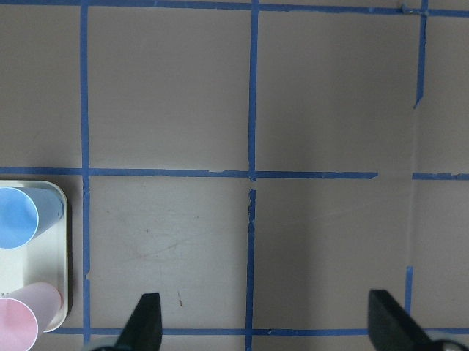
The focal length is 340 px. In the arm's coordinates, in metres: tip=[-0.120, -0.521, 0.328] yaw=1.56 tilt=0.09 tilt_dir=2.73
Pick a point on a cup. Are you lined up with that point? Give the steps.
Cup: pixel (25, 219)
Where the gripper would land: (238, 209)
Error right in the image ≈ -0.301 m
Error up in the image ≈ -0.006 m
Image right, in the arm's axes = (cos(yaw), sin(yaw)) = (cos(1.56), sin(1.56)) = (0.011, 1.000)
Image up, in the arm's axes = (-sin(yaw), cos(yaw)) = (-1.000, 0.011)
Move = error right × image right + error up × image up = -0.301 × (0.011, 1.000) + (-0.006) × (-1.000, 0.011) = (0.003, -0.301) m
New position = tip + move = (-0.120, -0.521) + (0.003, -0.301) = (-0.117, -0.822) m
Distance to move = √(0.003² + (-0.301)²) = 0.301 m
Lined up (within 0.02 m)? 0.301 ≥ 0.02, so no
